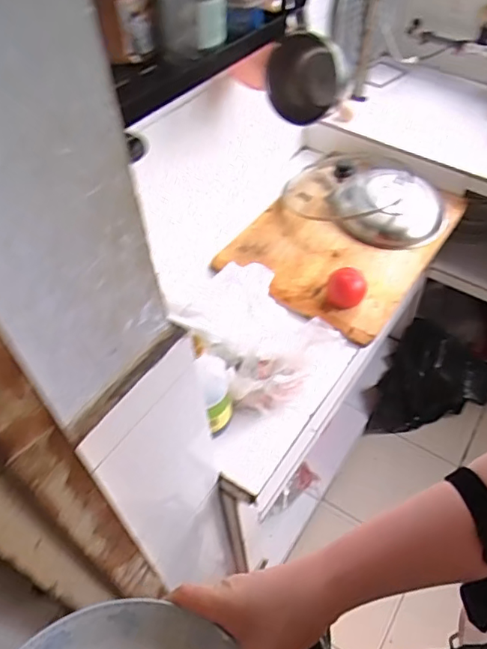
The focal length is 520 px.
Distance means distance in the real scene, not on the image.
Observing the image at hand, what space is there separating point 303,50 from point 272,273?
415 mm

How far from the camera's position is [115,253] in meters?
0.431

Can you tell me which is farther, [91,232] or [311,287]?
[311,287]

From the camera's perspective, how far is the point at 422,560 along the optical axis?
381mm

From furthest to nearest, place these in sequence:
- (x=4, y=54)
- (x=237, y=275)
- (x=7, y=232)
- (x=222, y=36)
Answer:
1. (x=237, y=275)
2. (x=222, y=36)
3. (x=7, y=232)
4. (x=4, y=54)

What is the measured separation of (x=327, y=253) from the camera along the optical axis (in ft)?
3.740

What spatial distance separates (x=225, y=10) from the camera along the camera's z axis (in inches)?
27.35

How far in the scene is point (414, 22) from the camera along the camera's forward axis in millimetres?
1410

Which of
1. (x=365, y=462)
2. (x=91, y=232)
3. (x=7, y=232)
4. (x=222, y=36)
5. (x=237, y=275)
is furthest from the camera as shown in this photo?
(x=365, y=462)

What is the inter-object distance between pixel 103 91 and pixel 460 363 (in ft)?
4.821

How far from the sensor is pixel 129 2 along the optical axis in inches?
26.74

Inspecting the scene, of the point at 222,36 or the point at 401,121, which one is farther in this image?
the point at 401,121

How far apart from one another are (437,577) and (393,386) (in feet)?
4.107

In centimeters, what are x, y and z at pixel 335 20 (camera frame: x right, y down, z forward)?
(23.4, -76.8, 130.1)

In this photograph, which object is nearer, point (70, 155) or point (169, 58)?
point (70, 155)

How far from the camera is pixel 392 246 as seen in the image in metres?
1.140

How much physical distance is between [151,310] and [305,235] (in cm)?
70.6

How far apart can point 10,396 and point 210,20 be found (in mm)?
585

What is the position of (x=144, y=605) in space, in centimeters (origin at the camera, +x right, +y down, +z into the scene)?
(-7.4, 21.5, 40.8)

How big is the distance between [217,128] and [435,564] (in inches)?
45.21

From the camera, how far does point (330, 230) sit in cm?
114.7

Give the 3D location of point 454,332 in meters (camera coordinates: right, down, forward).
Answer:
(0.690, 0.026, 1.648)

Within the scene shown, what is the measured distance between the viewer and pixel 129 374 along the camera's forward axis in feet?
1.697
